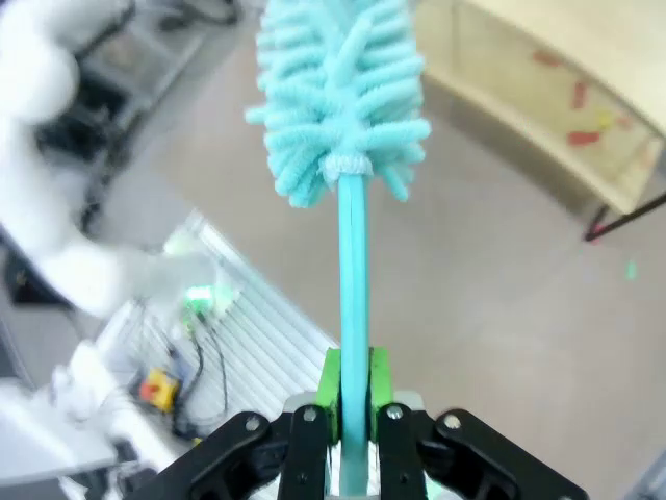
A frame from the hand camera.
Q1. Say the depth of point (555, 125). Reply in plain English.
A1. Looking through the camera, point (555, 125) is about 39.5 centimetres away.

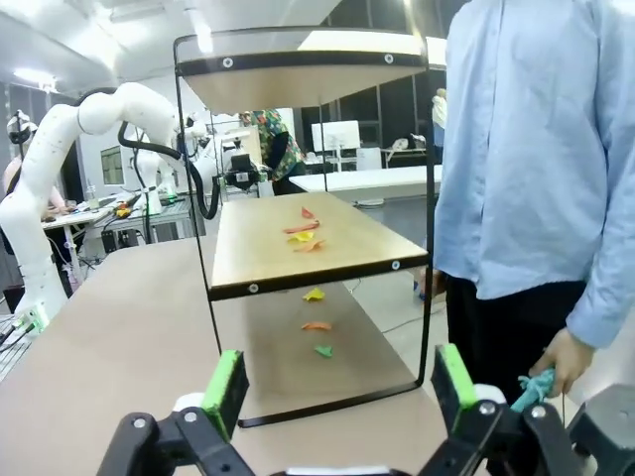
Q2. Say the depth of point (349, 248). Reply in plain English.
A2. Looking through the camera, point (349, 248) is about 35.6 centimetres away.

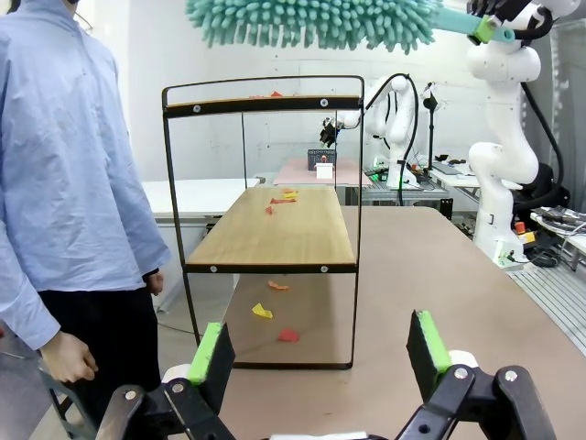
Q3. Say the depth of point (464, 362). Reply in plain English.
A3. Looking through the camera, point (464, 362) is about 9.8 centimetres away.

